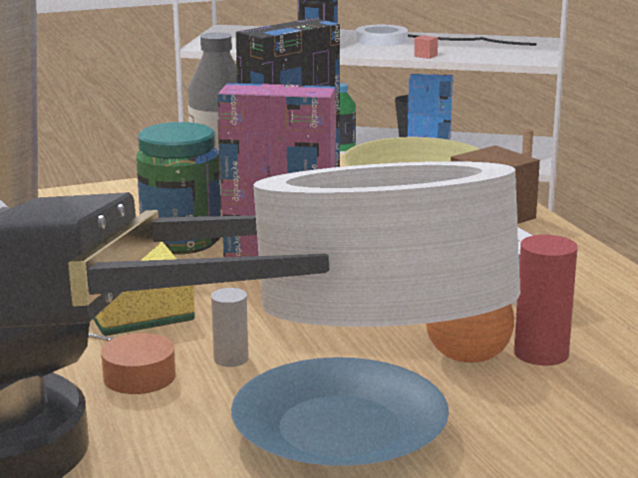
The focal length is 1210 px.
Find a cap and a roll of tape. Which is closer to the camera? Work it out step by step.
Cap: at (138, 363), depth ~ 83.4 cm
Roll of tape: at (392, 242), depth ~ 42.1 cm
Comparison: 42.1 < 83.4
Closer to the camera: roll of tape
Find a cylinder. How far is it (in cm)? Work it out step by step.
Location: (229, 327)
Endpoints: (228, 288), (231, 365)
Size in pixels = sqrt((231 - 228)**2 + (365 - 288)**2) = 77 px
Physical size ~ 5.6 cm
Depth = focal length * physical size / size in pixels = 1210 * 5.6 / 77 = 88.0 cm
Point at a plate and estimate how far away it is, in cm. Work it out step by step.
Location: (340, 411)
Endpoints: (231, 411), (448, 411)
Size in pixels = 448 - 231 = 217 px
Physical size ~ 14.0 cm
Depth = focal length * physical size / size in pixels = 1210 * 14.0 / 217 = 78.1 cm
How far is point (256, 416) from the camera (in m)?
0.787
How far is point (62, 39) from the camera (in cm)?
494.1
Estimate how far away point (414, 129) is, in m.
2.620
